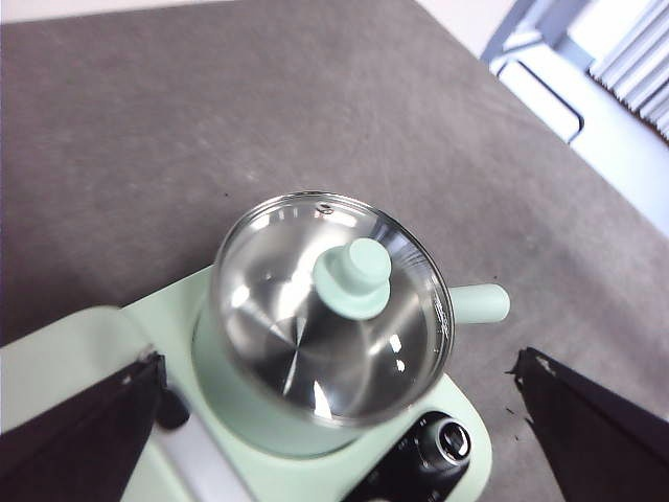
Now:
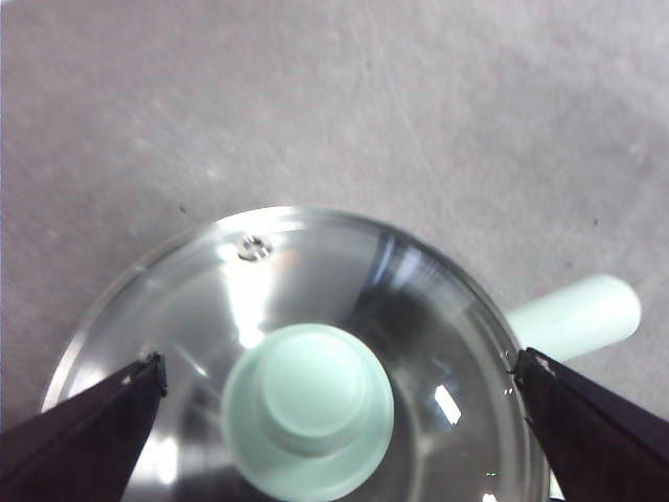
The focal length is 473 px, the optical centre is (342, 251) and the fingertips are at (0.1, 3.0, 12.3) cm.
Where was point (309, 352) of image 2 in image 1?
[368, 245]
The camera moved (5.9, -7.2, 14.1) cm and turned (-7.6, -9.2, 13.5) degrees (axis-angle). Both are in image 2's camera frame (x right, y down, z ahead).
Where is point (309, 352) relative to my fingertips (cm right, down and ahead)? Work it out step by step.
Match in image 1: (368, 245)
Lens distortion: small
With the camera's turn undone = (368, 245) rotated by (7.6, 9.2, -13.5) degrees = (436, 166)
Disparity in y = 166 - 352 = -186 px
Pixels from centre = 166 - 251 = -85 px
Depth = (focal length * move down - pixels from centre * move ahead) / disparity = (473 * (-7.2) - (-85) * 14.1) / (-186) = (-3405.6 - (-1198.5)) / (-186) = -2207.1 / (-186) = 11.9 cm
Right of the camera = (x - centre x) * depth / focal length = (309 - 342) * 11.9 / 473 = -0.8 cm
Down from the camera = (y - centre y) * depth / focal length = (352 - 251) * 11.9 / 473 = 2.5 cm
Offset = (right, down, depth) - fingertips = (-0.8, 2.5, 11.9) - (0.1, 3.0, 12.3) = (-0.9, -0.5, -0.4) cm
Between the fingers? yes
